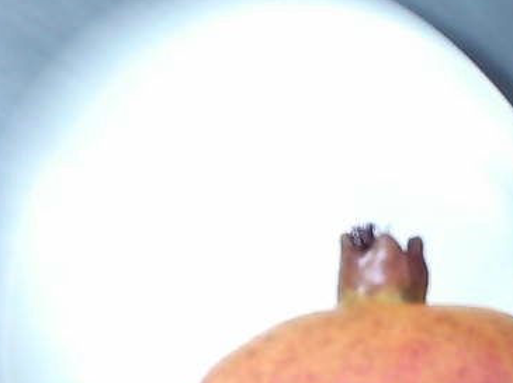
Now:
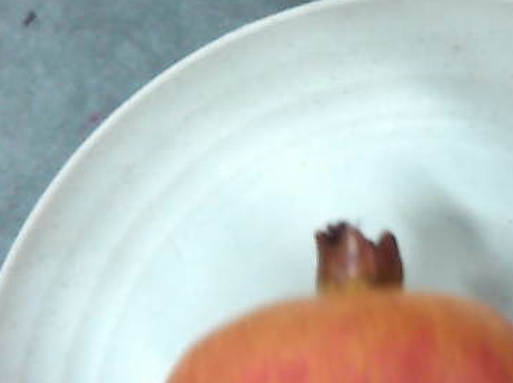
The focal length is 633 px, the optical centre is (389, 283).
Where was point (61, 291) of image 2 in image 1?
[39, 241]
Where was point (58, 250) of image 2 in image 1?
[33, 212]
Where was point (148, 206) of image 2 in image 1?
[90, 176]
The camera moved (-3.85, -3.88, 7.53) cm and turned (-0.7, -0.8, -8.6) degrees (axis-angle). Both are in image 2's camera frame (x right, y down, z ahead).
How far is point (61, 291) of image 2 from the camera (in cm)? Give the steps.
In image 1: (39, 241)
Lens distortion: small
Without the rotation = (39, 241) rotated by (0.7, 0.8, 8.6) degrees = (61, 183)
Disparity in y = 183 - 291 = -108 px
Pixels from centre = 183 - 283 = -100 px
Depth = (focal length * move down - pixels from centre * move ahead) / disparity = (633 * (-3.88) - (-100) * 7.53) / (-108) = (-2456.04 - (-753)) / (-108) = -1703.04 / (-108) = 15.8 cm
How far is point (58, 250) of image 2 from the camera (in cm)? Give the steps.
In image 1: (33, 212)
Lens distortion: small
Without the rotation = (33, 212) rotated by (0.7, 0.8, 8.6) degrees = (59, 153)
Disparity in y = 153 - 250 = -97 px
Pixels from centre = 153 - 283 = -130 px
Depth = (focal length * move down - pixels from centre * move ahead) / disparity = (633 * (-3.88) - (-130) * 7.53) / (-97) = (-2456.04 - (-978.9)) / (-97) = -1477.14 / (-97) = 15.2 cm
